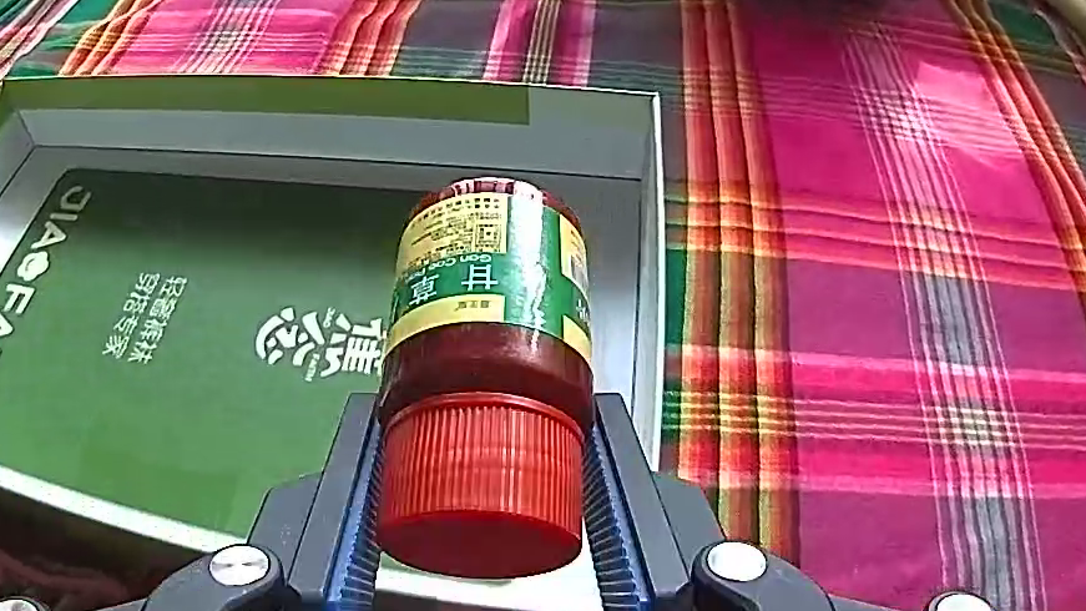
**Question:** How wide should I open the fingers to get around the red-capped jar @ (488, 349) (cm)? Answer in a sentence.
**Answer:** From the image, the width of the red-capped jar @ (488, 349) is estimated at 3.0 cm.

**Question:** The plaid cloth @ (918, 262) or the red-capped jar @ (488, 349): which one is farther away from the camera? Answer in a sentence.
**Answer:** Looking at the plaid cloth @ (918, 262) and the red-capped jar @ (488, 349), the one further back is the plaid cloth.

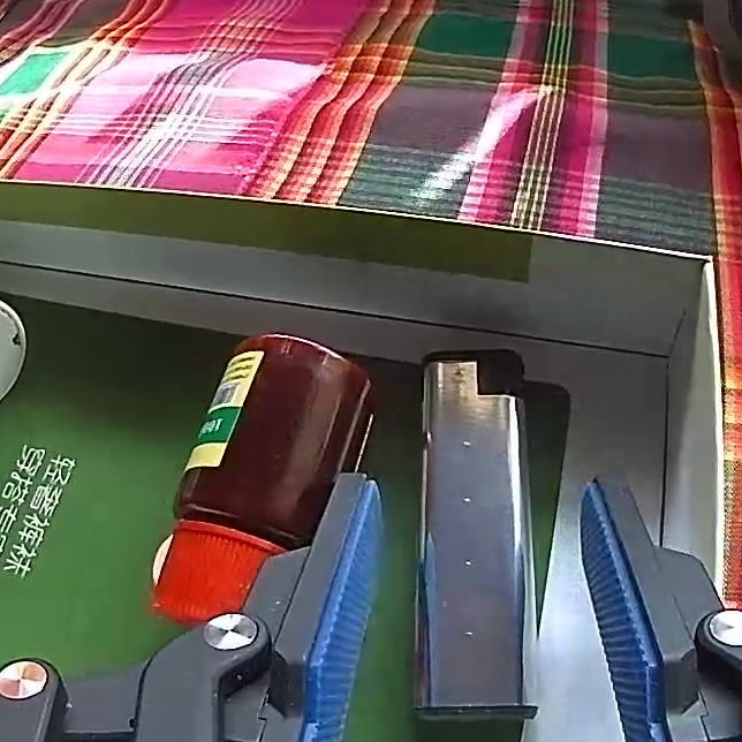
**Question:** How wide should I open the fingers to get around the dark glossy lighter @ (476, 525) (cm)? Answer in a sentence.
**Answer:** From the image, the width of the dark glossy lighter @ (476, 525) is estimated at 2.0 cm.

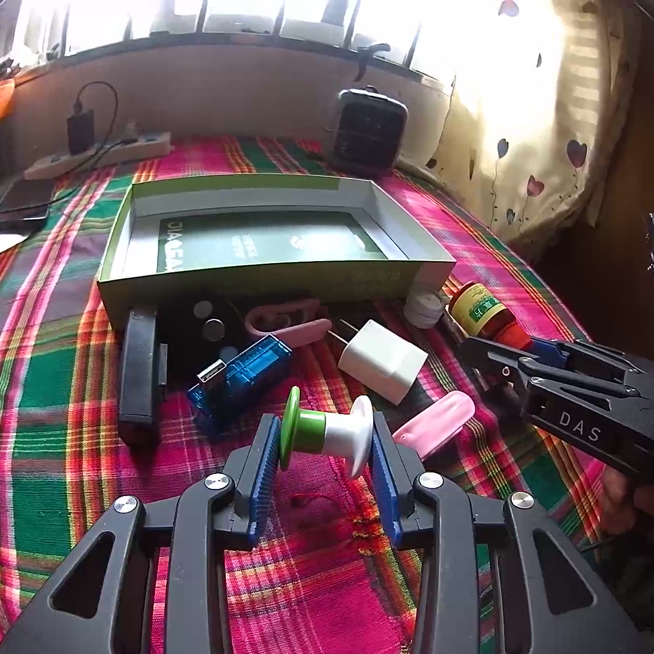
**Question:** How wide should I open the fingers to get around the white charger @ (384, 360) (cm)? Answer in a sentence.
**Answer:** From the image, the width of the white charger @ (384, 360) is estimated at 3.9 cm.

